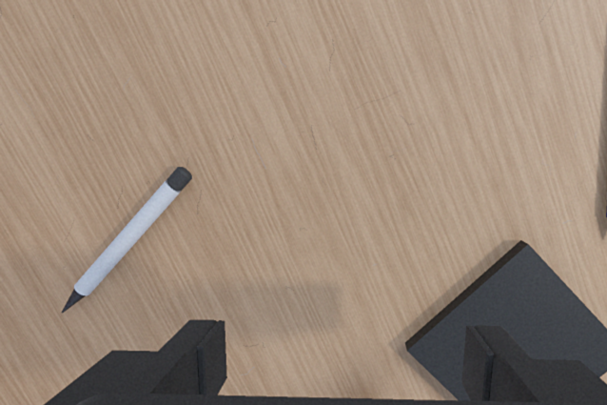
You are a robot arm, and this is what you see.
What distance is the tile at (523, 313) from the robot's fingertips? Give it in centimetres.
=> The tile at (523, 313) is 9.8 cm away.
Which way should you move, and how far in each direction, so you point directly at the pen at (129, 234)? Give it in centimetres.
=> Approximately 10.0 cm left and 3.3 cm up.
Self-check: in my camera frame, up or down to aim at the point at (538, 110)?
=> The answer is up.
